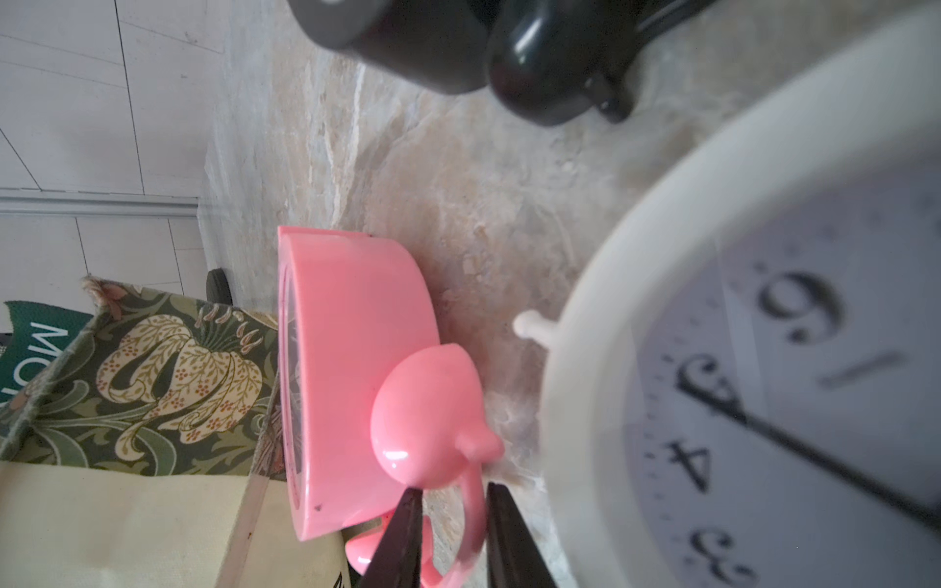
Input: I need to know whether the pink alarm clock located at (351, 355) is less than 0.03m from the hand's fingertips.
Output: No
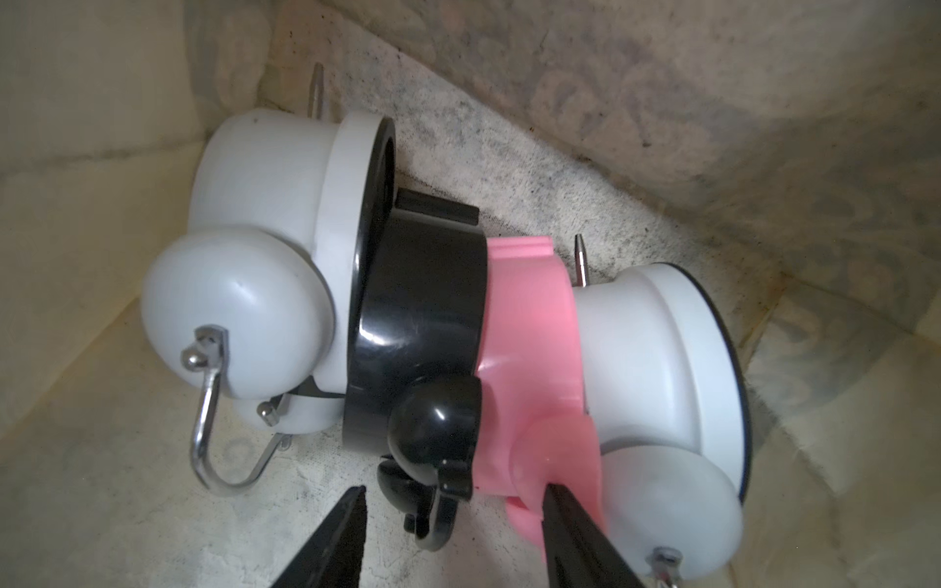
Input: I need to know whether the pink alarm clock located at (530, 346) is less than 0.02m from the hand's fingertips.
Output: No
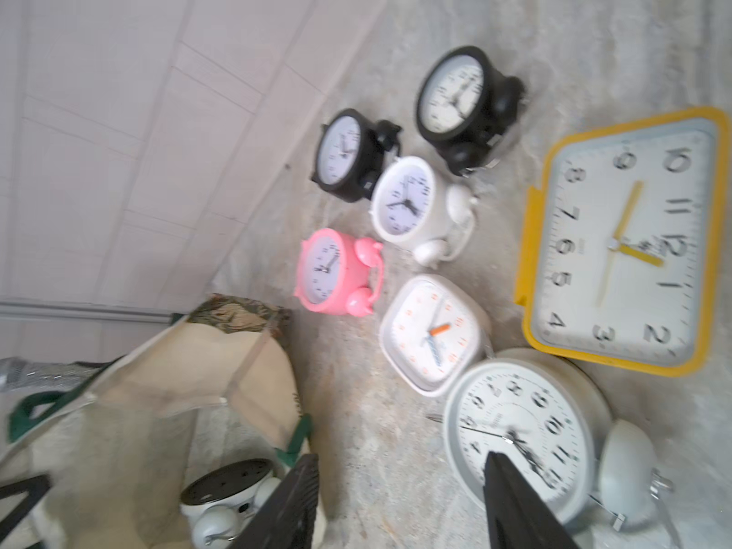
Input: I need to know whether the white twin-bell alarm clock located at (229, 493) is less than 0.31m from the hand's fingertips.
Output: No
